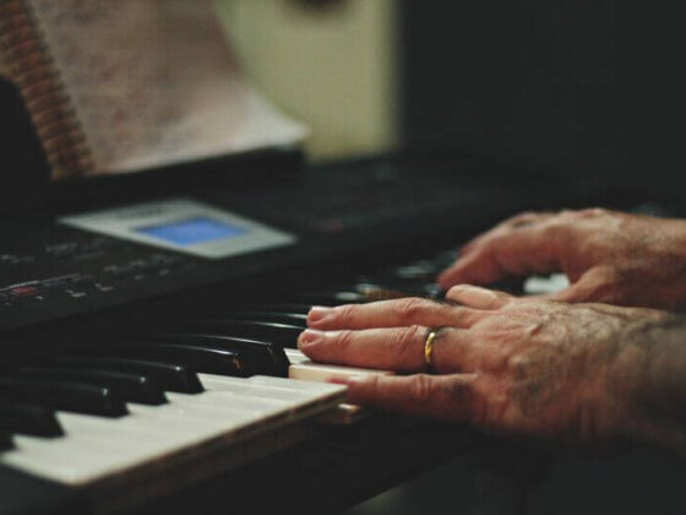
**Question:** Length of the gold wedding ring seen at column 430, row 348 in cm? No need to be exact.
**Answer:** 2 cm

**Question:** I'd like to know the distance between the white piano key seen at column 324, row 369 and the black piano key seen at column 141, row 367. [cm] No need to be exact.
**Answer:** 10 cm

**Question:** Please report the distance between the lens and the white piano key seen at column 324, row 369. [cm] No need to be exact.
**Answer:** 75 cm

